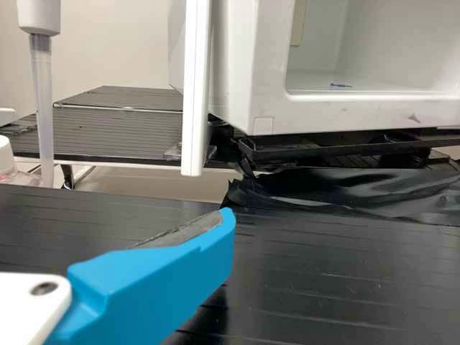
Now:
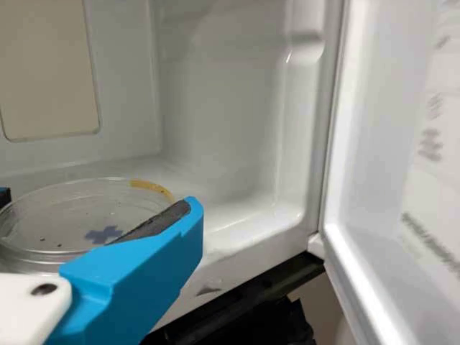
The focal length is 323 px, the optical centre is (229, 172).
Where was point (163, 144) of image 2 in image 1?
[338, 64]
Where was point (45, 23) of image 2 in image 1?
out of view
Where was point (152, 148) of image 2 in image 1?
[329, 67]
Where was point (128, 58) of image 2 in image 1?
out of view
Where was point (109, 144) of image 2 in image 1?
[302, 58]
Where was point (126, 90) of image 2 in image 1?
[323, 18]
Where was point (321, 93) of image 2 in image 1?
out of view
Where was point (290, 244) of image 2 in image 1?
[457, 111]
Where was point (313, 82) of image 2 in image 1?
out of view
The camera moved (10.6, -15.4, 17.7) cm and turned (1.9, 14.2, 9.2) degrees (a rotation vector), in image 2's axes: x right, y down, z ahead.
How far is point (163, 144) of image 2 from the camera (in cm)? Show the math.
Same point in image 1: (338, 64)
Lens distortion: small
Corrected for the turn = (338, 64) rotated by (-1.9, -14.2, -9.2) degrees = (237, 71)
Disparity in x = 237 - 163 = 74 px
Pixels from centre = 237 - 229 = 8 px
Depth = (focal length × move right - pixels from centre × move ahead) / disparity = (323 × 10.6 - 8 × 17.7) / 74 = (3423.8 - 141.6) / 74 = 3282.2 / 74 = 44.4 cm
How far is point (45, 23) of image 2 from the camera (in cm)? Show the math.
Same point in image 1: out of view, so can't triangulate
Estimated depth ≈ 34.1 cm
